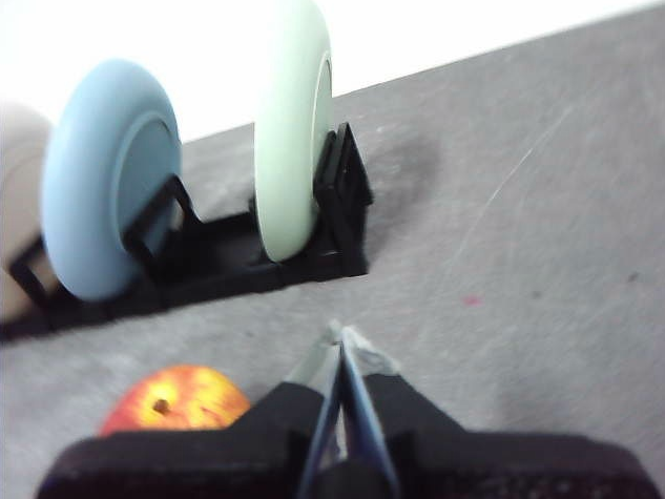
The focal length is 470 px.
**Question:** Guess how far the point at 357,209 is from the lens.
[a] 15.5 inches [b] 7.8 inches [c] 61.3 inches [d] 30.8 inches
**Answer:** a

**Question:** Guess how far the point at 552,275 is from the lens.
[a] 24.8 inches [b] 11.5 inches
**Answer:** b

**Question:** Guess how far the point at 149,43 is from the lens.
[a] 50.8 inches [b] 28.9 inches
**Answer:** b

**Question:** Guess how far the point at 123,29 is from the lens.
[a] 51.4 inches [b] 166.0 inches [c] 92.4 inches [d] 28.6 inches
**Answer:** d

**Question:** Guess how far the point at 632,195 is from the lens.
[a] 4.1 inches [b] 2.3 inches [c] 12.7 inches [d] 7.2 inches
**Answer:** c

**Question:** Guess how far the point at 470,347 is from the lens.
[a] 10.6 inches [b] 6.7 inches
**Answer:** a

